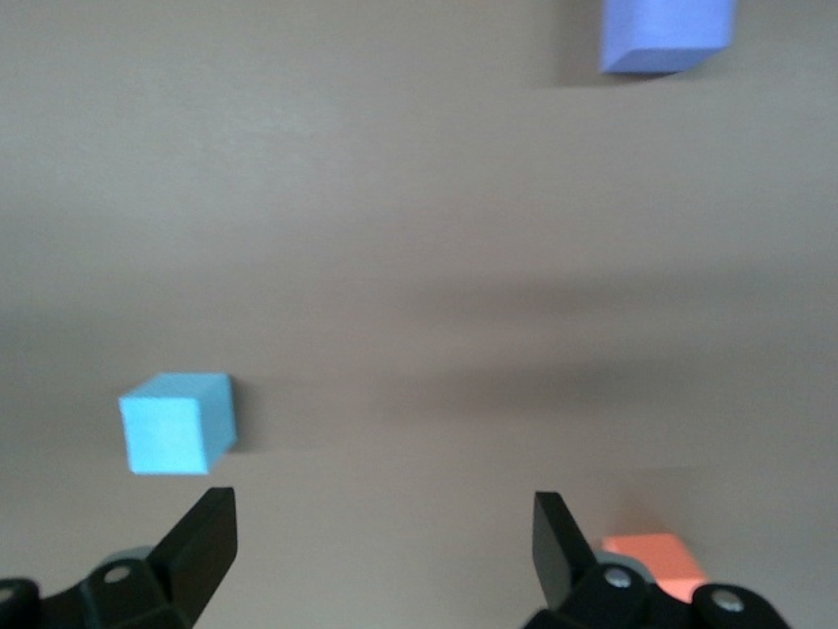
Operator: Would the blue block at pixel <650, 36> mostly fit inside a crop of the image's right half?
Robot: Yes.
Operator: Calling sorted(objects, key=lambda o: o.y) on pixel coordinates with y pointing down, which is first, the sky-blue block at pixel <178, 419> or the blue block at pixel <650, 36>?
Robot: The blue block.
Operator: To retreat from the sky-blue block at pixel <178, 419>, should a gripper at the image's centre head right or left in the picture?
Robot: Right.
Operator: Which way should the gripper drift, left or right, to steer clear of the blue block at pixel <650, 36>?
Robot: Left.
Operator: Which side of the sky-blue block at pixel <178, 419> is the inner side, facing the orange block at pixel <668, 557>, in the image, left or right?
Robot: Right.
